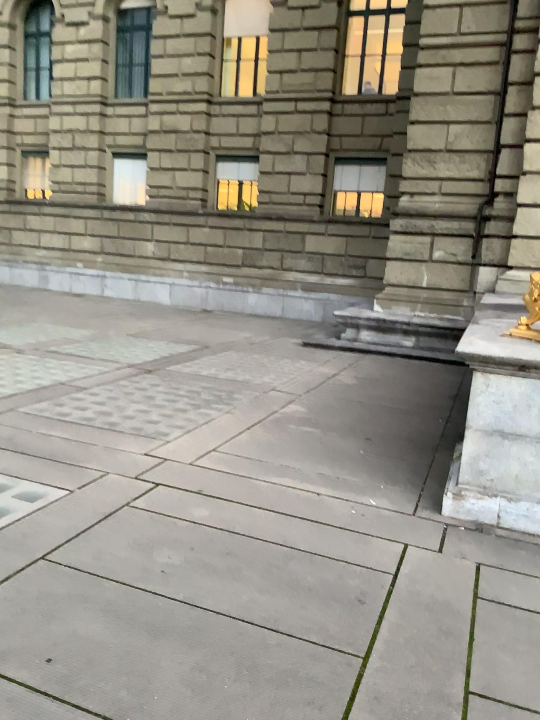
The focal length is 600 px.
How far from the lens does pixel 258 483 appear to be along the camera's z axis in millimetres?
4305

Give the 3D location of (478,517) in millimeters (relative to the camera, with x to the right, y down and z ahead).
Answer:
(1361, 1076, 3883)

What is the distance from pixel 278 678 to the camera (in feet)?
7.56

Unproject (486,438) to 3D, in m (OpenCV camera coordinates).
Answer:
(1.43, 0.57, 3.93)

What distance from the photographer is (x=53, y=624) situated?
2.52m

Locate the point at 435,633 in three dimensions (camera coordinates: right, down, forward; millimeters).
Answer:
(748, 1257, 2674)

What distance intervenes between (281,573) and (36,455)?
7.42 feet

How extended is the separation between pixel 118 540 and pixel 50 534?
0.37m

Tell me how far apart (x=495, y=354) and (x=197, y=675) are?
262cm

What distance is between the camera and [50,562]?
9.85ft

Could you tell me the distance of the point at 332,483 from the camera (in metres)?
4.41

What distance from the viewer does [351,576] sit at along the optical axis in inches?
122

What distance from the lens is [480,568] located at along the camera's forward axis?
332 cm

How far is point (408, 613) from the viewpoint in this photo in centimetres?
281

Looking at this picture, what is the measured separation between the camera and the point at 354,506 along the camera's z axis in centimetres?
402

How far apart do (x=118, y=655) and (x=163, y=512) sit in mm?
1337
